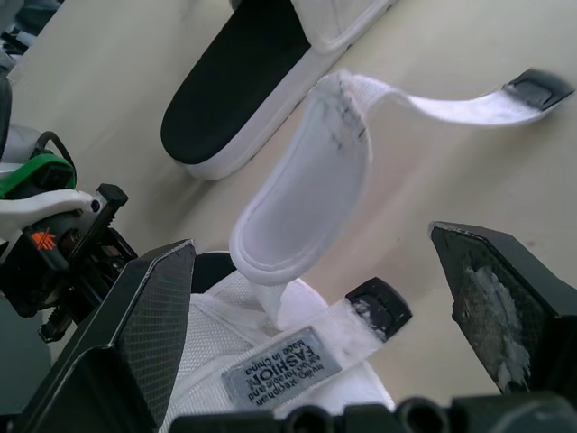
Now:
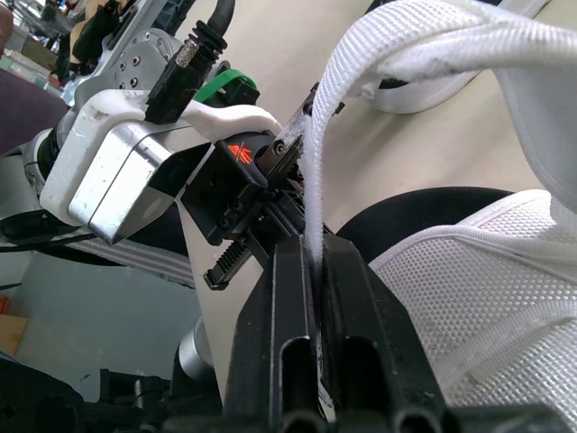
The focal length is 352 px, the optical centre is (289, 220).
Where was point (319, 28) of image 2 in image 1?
[154, 85]
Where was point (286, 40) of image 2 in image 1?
[128, 90]
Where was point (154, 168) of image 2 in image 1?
out of view
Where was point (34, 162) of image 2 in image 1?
out of view
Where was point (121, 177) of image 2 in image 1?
out of view
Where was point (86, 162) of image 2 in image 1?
out of view
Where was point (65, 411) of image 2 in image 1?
out of view
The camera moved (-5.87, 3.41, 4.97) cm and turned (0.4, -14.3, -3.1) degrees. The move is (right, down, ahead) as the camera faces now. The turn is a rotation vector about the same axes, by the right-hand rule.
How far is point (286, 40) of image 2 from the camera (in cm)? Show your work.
Match in image 1: (128, 90)
Lens distortion: small
Without the rotation = (128, 90) rotated by (-0.4, 14.3, 3.1) degrees = (232, 97)
Shift in y = 97 - 40 = 57 px
Pixels from centre = 97 - 220 = -123 px
Depth = (focal length * move down - pixels from centre * move ahead) / shift = (352 * 3.41 - (-123) * 4.97) / 57 = (1200.32 - (-611.31)) / 57 = 1811.63 / 57 = 31.8 cm
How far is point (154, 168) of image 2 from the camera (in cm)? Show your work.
Match in image 1: out of view, so can't triangulate
Estimated depth: about 10.8 cm
